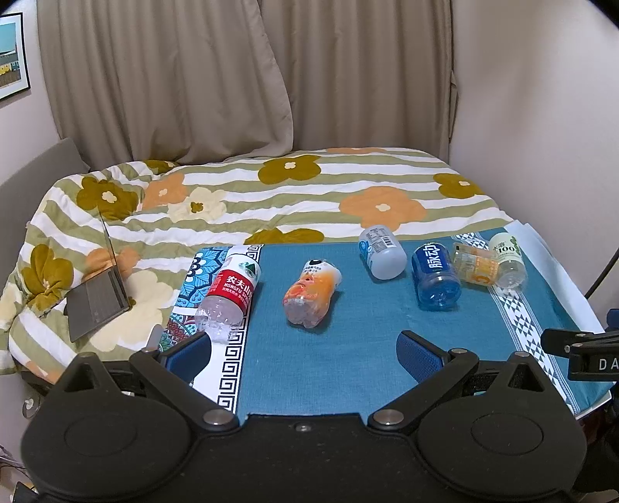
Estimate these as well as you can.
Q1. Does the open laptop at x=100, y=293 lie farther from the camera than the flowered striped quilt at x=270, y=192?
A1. No

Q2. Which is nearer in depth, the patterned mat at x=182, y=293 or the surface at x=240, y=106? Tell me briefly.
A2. The patterned mat at x=182, y=293 is in front.

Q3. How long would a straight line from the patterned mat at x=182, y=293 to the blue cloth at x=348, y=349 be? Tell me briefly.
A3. Around 28.3cm.

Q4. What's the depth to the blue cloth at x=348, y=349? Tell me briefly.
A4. I'd say 36.8cm.

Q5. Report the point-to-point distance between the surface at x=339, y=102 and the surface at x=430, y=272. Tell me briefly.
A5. That's roughly 122.9cm.

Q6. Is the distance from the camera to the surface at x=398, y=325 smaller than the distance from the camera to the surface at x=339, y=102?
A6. Yes

